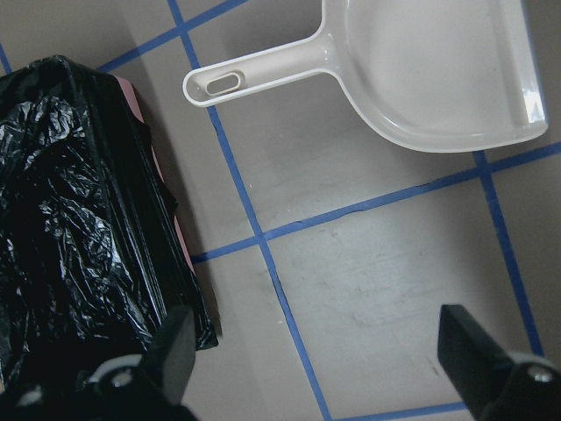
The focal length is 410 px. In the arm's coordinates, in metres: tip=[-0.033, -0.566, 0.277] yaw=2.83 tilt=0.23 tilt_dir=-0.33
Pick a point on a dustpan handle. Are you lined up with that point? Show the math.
Dustpan handle: pixel (237, 78)
Where the gripper would land: (366, 193)
Gap right in the image ≈ -0.104 m
Gap up in the image ≈ 0.110 m
Image right, in the arm's axes = (cos(yaw), sin(yaw)) = (cos(2.83), sin(2.83)) = (-0.952, 0.307)
Image up, in the arm's axes = (-sin(yaw), cos(yaw)) = (-0.307, -0.952)
Move = gap right × image right + gap up × image up = -0.104 × (-0.952, 0.307) + 0.110 × (-0.307, -0.952) = (0.065, -0.137) m
Goal = tip + move = (-0.033, -0.566) + (0.065, -0.137) = (0.032, -0.703) m
Length of the move = √(0.065² + (-0.137)²) = 0.152 m
Lined up (within 0.02 m)? 0.152 ≥ 0.02, so no
